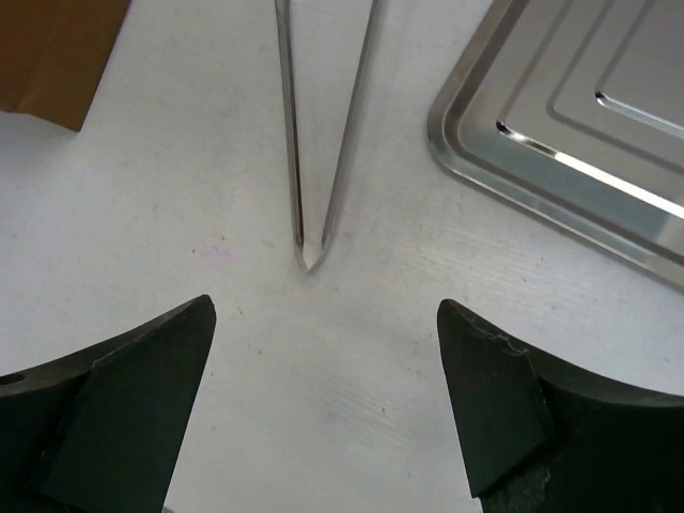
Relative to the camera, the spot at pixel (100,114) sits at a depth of 0.35 metres.
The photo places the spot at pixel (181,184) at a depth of 0.33 metres.
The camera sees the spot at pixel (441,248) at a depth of 0.28 metres.
